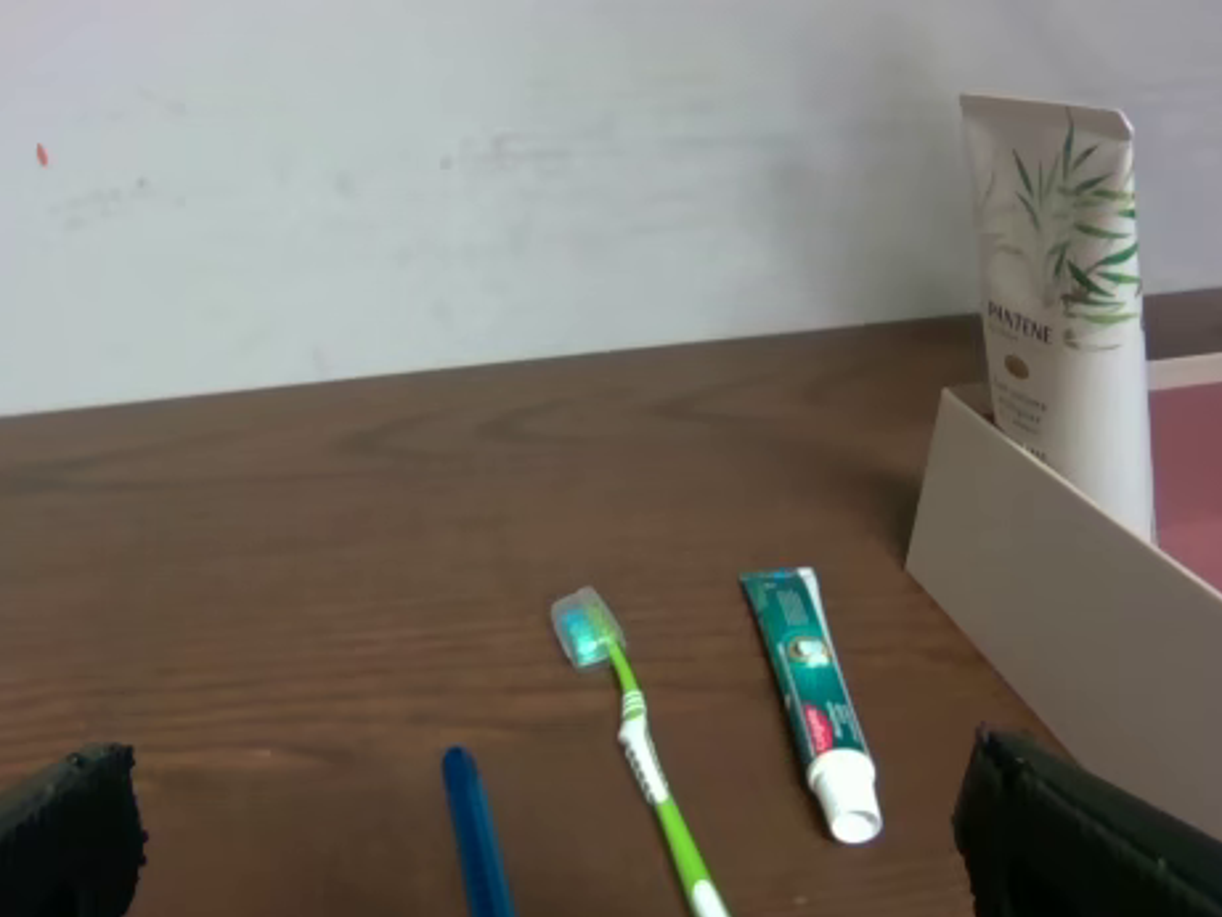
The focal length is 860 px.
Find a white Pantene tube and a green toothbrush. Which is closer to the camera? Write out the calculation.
White Pantene tube: pixel (1045, 147), depth ≈ 27.1 cm
Green toothbrush: pixel (587, 626), depth ≈ 36.3 cm
Comparison: 27.1 < 36.3
Closer: white Pantene tube
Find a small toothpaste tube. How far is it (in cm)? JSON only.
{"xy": [780, 592], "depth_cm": 36.7}
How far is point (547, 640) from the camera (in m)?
0.37
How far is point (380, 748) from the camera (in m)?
0.33
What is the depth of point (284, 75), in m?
0.52
